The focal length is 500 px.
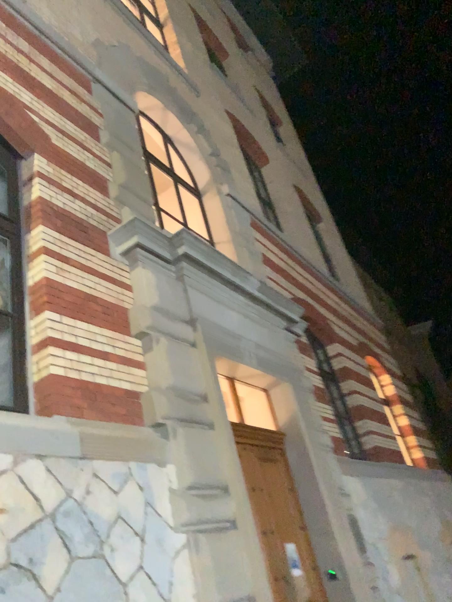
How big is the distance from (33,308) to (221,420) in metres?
1.83

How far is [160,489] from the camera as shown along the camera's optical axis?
134 inches

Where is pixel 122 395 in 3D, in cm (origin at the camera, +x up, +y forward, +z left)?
(-75, 374, 77)

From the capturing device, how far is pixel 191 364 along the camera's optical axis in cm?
438

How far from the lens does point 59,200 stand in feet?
14.3

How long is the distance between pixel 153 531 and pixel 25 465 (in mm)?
993

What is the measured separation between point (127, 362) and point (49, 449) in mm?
1180

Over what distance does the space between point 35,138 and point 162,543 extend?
3.49 meters

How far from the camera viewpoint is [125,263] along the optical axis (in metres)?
4.54

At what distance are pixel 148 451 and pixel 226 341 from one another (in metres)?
1.61

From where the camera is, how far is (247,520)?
3854 millimetres

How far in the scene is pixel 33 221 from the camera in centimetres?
414

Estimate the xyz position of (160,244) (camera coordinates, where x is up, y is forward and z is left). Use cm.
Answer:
(49, 483, 63)

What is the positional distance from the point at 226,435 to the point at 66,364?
1549 mm

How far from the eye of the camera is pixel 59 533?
2.63 meters

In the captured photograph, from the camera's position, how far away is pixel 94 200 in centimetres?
471

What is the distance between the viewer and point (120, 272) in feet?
14.6

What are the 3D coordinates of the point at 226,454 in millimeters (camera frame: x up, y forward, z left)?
(-1317, 4133, -10)
